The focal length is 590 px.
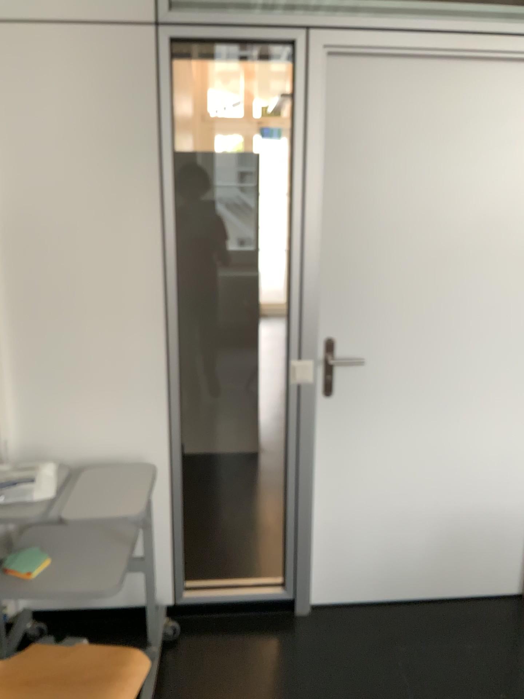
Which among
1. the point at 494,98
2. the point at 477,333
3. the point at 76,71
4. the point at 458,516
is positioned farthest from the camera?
the point at 458,516

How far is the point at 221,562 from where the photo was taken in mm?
2650

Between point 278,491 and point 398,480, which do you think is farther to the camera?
point 278,491

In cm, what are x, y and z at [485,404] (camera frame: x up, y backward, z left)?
(-24, -227, -86)

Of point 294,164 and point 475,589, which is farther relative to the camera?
point 475,589

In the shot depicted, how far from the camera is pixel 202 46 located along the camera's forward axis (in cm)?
186

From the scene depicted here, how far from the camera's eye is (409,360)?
2.20 meters

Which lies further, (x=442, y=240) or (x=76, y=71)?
(x=442, y=240)

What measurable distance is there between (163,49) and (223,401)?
2.36 m

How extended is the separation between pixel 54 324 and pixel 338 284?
1000 millimetres

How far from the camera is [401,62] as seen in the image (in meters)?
1.96

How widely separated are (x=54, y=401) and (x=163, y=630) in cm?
97

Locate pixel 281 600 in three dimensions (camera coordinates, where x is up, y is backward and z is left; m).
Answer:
(-1.04, -2.38, -0.08)

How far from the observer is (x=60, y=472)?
1.92 meters

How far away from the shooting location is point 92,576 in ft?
5.77

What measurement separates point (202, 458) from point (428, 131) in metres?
2.48

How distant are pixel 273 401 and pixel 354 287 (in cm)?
218

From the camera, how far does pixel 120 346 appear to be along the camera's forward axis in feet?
6.78

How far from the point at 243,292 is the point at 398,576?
189 centimetres

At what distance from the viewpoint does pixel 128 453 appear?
2154 millimetres

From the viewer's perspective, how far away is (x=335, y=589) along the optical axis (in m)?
2.41

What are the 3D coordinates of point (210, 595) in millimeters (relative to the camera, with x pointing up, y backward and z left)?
(-1018, -2381, 204)

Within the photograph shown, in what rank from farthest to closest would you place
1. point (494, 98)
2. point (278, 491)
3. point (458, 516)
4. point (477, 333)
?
1. point (278, 491)
2. point (458, 516)
3. point (477, 333)
4. point (494, 98)
